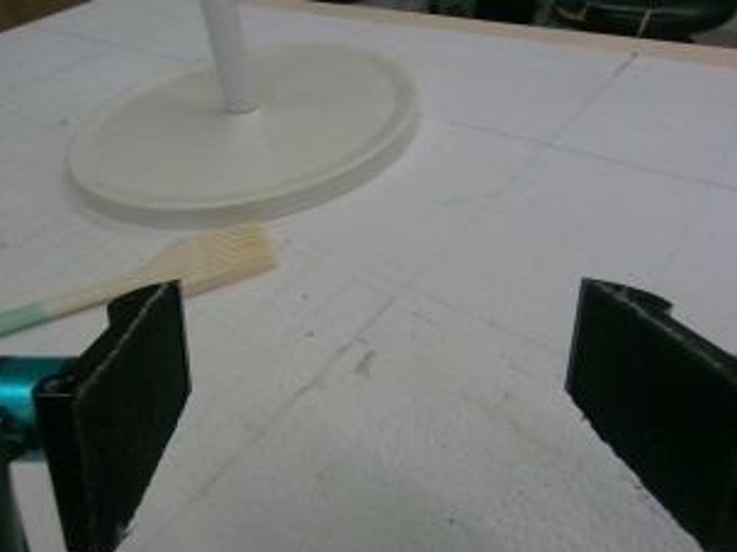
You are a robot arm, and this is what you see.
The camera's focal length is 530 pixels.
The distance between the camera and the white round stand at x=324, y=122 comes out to 288 millimeters.
